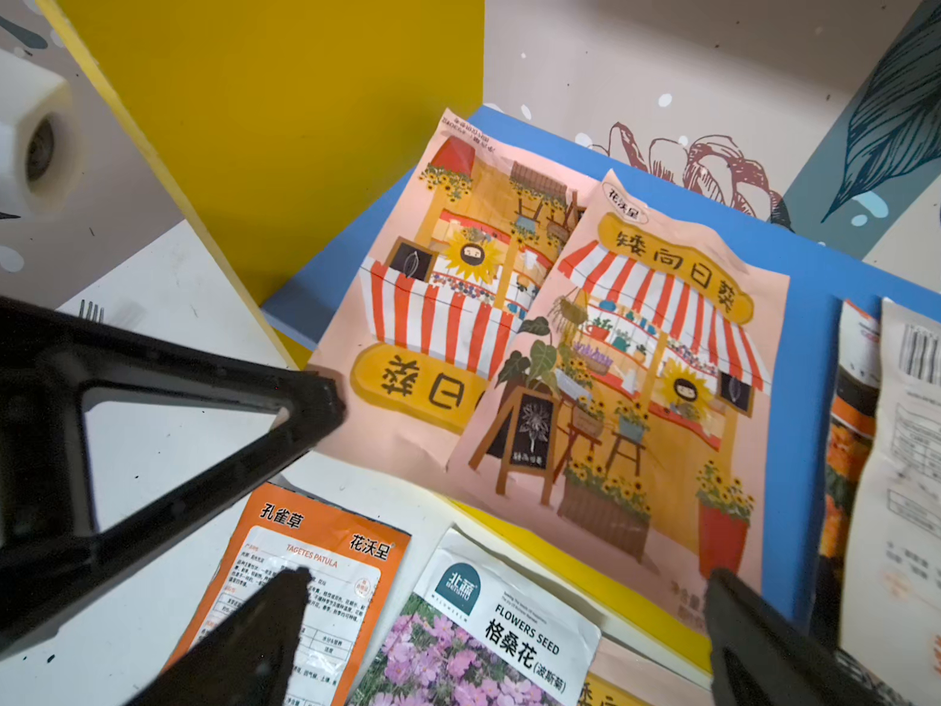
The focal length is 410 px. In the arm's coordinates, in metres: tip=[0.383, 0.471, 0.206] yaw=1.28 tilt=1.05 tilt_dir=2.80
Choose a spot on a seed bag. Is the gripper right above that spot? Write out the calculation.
Seed bag: at (419, 306)
Spot straight below the gripper: (475, 624)
Error right in the picture ≈ -0.032 m
Error up in the picture ≈ 0.092 m
Picture right, in the arm's axes = (cos(yaw), sin(yaw)) = (cos(1.28), sin(1.28)) = (0.287, 0.958)
Picture up, in the arm's axes = (-sin(yaw), cos(yaw)) = (-0.958, 0.287)
Move = error right * picture right + error up * picture up = -0.032 * (0.287, 0.958) + 0.092 * (-0.958, 0.287) = (-0.097, -0.004) m
New position = tip + move = (0.383, 0.471) + (-0.097, -0.004) = (0.286, 0.467) m
Length of the move = sqrt((-0.097)^2 + (-0.004)^2) = 0.097 m
Lined up (within 0.02 m)? 0.097 >= 0.02, so no
